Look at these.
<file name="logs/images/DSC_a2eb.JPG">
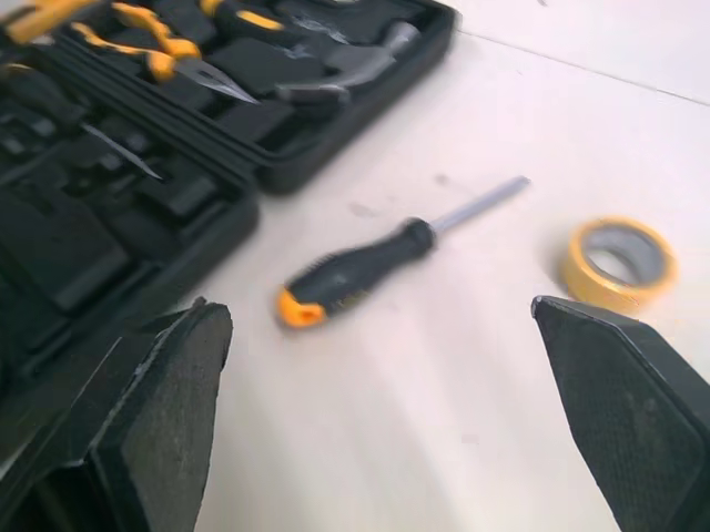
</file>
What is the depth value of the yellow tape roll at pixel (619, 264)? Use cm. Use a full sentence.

The distance between the lens and the yellow tape roll at pixel (619, 264) is 21.1cm.

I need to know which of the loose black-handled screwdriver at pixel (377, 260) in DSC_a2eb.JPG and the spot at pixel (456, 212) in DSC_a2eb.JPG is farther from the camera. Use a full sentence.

Between the spot at pixel (456, 212) in DSC_a2eb.JPG and the loose black-handled screwdriver at pixel (377, 260) in DSC_a2eb.JPG, the one that lies farther from the camera is the spot at pixel (456, 212) in DSC_a2eb.JPG.

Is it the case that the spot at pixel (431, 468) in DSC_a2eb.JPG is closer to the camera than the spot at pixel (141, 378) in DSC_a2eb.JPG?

no

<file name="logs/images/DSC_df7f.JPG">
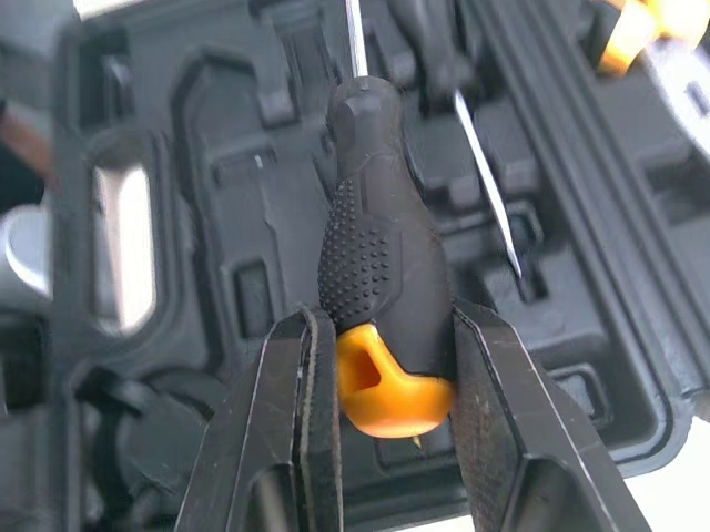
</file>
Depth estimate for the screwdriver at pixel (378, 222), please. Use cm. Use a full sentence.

In this image, the depth of the screwdriver at pixel (378, 222) is roughly 9.0cm.

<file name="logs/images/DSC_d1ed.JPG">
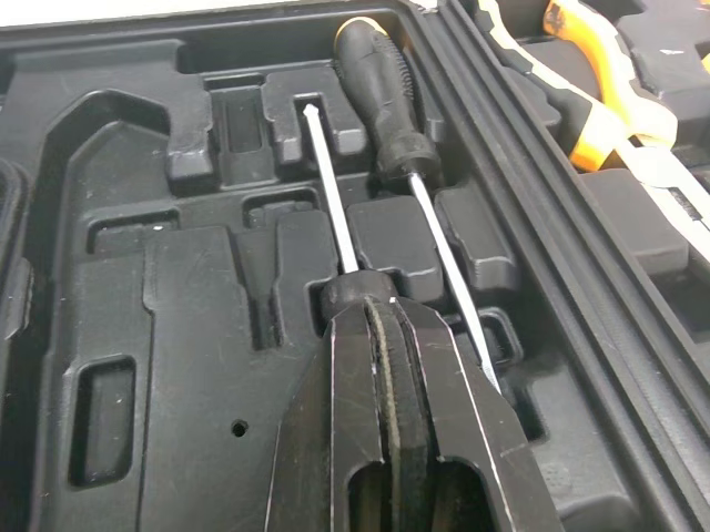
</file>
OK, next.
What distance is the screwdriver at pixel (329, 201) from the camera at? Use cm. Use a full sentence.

The range from the camera to the screwdriver at pixel (329, 201) is 13.3cm.

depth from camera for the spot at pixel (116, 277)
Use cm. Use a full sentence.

The z-distance from the camera to the spot at pixel (116, 277) is 12.7cm.

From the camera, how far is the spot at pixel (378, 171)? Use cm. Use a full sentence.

The spot at pixel (378, 171) has a depth from the camera of 14.4cm.

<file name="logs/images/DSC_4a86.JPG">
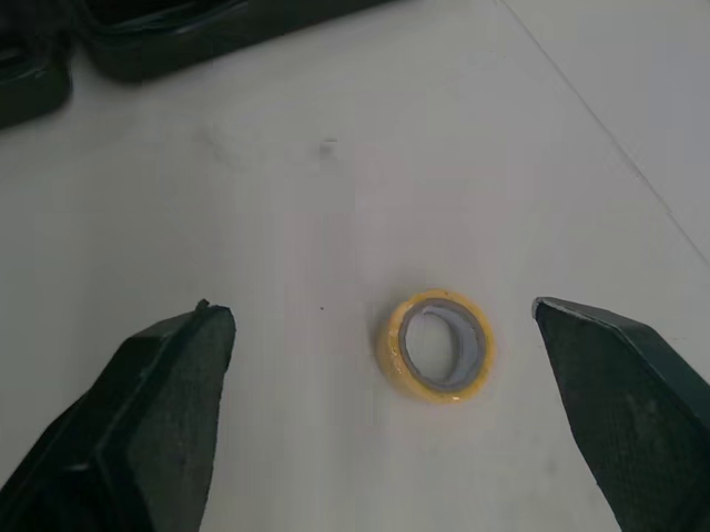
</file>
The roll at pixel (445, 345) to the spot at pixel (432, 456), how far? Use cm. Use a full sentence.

The direct distance between the roll at pixel (445, 345) and the spot at pixel (432, 456) works out to 4.6cm.

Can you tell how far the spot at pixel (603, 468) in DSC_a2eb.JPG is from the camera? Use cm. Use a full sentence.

The depth of the spot at pixel (603, 468) in DSC_a2eb.JPG is 7.5cm.

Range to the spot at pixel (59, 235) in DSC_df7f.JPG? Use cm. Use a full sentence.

The distance from the camera to the spot at pixel (59, 235) in DSC_df7f.JPG is 16.7cm.

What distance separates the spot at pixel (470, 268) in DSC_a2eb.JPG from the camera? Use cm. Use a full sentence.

The camera depth at the spot at pixel (470, 268) in DSC_a2eb.JPG is 22.1cm.

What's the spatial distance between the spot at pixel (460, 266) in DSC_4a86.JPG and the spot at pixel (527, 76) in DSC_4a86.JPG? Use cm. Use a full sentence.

A straight line from the spot at pixel (460, 266) in DSC_4a86.JPG to the spot at pixel (527, 76) in DSC_4a86.JPG would be 13.1cm long.

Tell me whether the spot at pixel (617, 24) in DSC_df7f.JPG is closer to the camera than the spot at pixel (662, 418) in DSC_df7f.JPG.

no

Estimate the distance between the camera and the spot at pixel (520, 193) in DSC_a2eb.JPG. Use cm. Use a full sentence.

The distance between the lens and the spot at pixel (520, 193) in DSC_a2eb.JPG is 24.5cm.

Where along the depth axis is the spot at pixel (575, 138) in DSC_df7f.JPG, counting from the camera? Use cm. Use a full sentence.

The camera depth at the spot at pixel (575, 138) in DSC_df7f.JPG is 14.6cm.

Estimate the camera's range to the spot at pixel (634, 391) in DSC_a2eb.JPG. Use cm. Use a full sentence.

The spot at pixel (634, 391) in DSC_a2eb.JPG is at a depth of 6.7cm.

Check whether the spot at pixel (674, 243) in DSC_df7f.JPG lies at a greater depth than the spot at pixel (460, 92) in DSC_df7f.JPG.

no

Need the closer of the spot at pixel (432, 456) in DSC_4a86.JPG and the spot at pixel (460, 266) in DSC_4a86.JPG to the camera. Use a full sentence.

For the spot at pixel (432, 456) in DSC_4a86.JPG versus the spot at pixel (460, 266) in DSC_4a86.JPG, closer to the camera is the spot at pixel (432, 456) in DSC_4a86.JPG.

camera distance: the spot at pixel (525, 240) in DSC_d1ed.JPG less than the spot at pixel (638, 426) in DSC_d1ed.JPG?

no

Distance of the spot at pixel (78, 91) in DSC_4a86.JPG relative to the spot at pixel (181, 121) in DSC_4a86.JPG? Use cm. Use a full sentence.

The 3D distance between the spot at pixel (181, 121) in DSC_4a86.JPG and the spot at pixel (78, 91) in DSC_4a86.JPG comes to 4.4cm.

